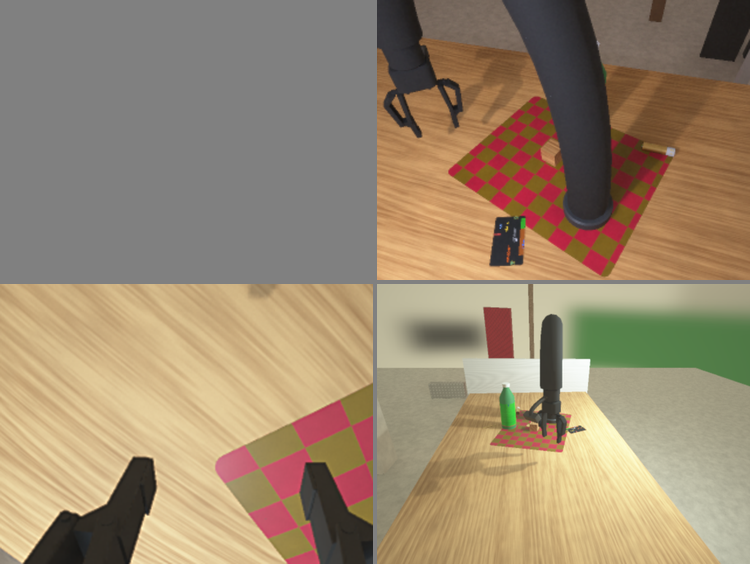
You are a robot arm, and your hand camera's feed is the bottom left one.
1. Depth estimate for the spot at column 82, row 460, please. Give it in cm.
~24.0 centimeters.
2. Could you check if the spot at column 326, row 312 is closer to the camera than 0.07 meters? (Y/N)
N.
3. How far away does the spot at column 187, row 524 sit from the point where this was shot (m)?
~0.255 meters.
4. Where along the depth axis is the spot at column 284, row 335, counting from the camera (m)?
~0.171 meters.
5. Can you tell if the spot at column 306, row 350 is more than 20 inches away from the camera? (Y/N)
N.
